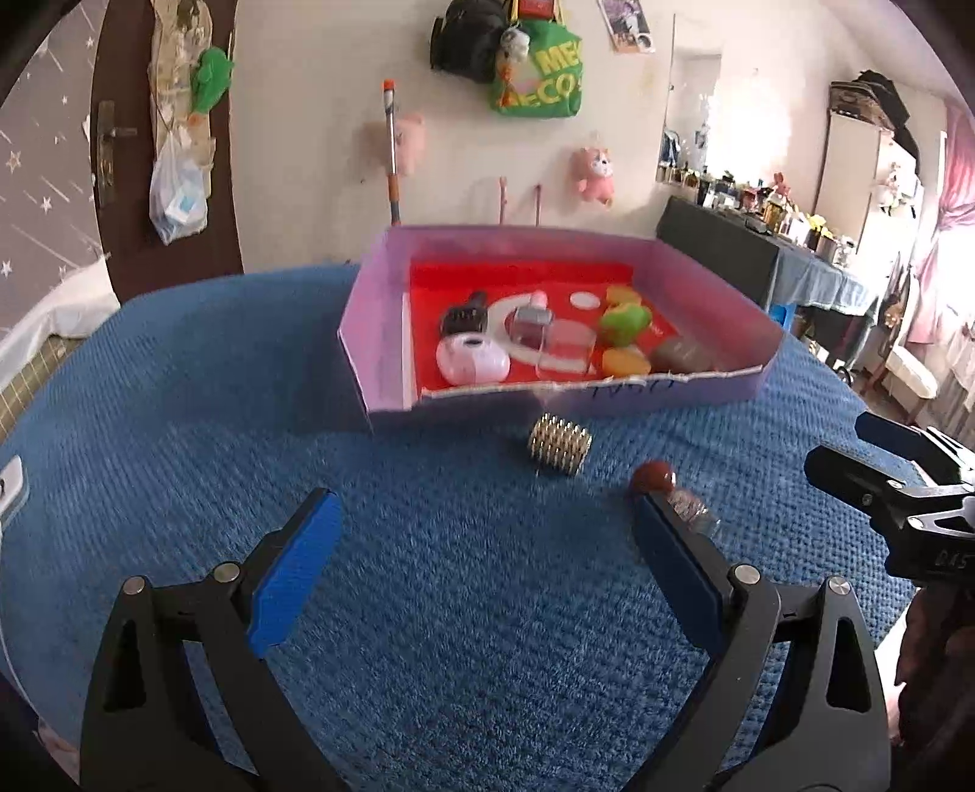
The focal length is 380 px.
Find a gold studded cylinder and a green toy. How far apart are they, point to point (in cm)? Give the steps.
Gold studded cylinder: at (560, 443), depth ≈ 18.9 cm
Green toy: at (627, 320), depth ≈ 28.9 cm
Gap in the image plane ≈ 11.5 cm
Depth gap = 28.9 - 18.9 = 10.0 cm
Total distance = √(gap in the image plane² + depth gap²) = √(11.5² + 10.0²) = 15.2 cm
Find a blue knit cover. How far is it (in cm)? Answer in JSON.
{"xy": [485, 633], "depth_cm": 12.7}
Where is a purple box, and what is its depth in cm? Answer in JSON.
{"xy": [705, 309], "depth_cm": 31.9}
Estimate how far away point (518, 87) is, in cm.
92.7
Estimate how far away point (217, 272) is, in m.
1.042
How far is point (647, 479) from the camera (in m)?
0.175
